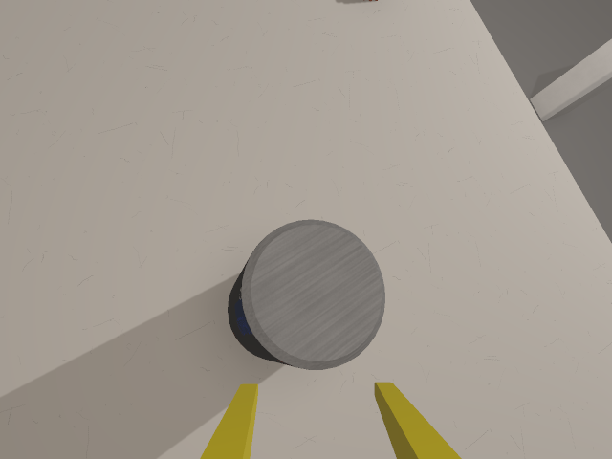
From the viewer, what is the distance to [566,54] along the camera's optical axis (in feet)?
6.149

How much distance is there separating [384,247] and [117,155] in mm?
224

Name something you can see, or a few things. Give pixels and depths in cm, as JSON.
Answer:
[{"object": "can", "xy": [308, 296], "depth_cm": 18.5}]

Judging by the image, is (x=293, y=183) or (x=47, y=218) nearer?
(x=47, y=218)

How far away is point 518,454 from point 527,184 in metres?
0.244

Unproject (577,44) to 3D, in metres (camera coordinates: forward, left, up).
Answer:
(1.918, -1.350, 0.921)

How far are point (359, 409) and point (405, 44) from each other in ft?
1.142

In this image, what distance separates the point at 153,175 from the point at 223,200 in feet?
0.181

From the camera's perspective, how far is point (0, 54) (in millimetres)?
288

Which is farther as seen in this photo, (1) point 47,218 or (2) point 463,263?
(2) point 463,263

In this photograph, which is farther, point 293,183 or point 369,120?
point 369,120

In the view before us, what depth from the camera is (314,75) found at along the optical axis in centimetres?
35.6

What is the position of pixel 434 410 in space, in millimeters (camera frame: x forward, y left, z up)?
(298, -100, -140)

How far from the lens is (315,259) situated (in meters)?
0.191

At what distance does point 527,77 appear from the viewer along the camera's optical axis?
1.758 m

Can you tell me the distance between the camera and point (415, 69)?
39.0 cm

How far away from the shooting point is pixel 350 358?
185 mm

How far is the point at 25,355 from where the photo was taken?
24.1 centimetres
